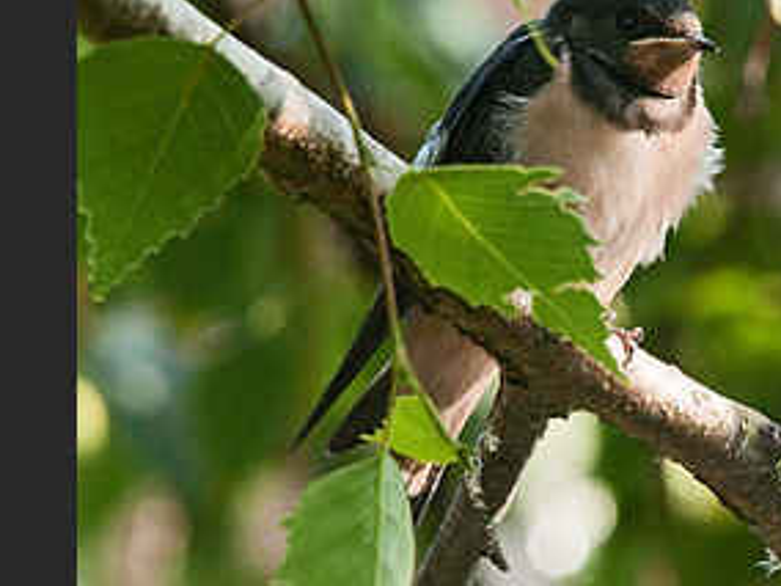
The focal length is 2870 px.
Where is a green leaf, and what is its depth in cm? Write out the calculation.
Pixel: (158, 147)
Endpoints: (97, 298), (196, 45)
Span in the image = √((196 − 97)² + (298 − 45)²) = 272 px
True span ≈ 5.1 cm
Depth = focal length × true span / span in the image = 2870 × 5.1 / 272 = 53.8 cm
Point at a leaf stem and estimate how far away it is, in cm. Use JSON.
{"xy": [358, 141], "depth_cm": 56.3}
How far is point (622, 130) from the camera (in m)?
0.792
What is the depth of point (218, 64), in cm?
53.7
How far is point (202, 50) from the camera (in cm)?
53.5
